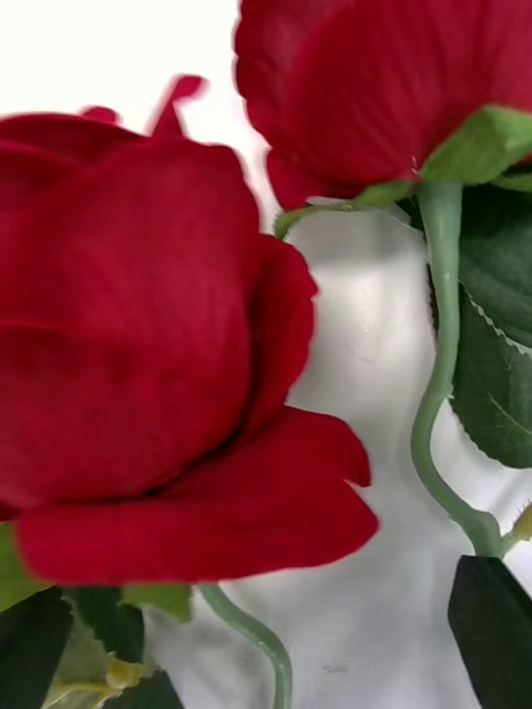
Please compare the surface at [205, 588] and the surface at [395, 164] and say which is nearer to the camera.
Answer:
The surface at [395, 164] is the nearer one.
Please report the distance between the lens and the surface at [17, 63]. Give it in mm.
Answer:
It's roughly 111 millimeters from the lens.
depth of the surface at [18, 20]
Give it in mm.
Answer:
About 111 millimeters.
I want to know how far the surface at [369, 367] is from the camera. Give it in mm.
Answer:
It's about 124 millimeters away.
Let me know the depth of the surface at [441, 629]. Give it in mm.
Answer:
The surface at [441, 629] sits about 126 millimeters away.
